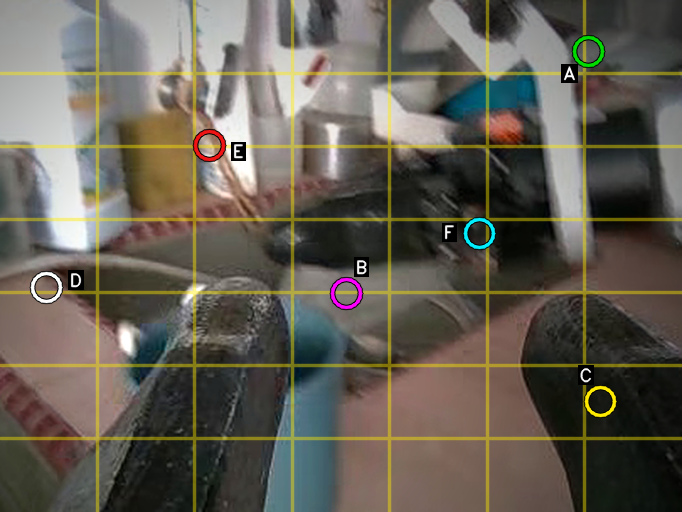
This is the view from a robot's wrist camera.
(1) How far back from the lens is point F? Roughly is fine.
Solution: 27 centimeters
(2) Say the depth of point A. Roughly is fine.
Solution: 73 centimeters
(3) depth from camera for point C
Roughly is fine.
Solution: 8 centimeters
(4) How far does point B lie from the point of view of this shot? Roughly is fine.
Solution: 70 centimeters
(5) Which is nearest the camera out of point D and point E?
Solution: point D
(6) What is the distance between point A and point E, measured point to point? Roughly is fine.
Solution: 42 centimeters
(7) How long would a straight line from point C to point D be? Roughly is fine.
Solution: 52 centimeters
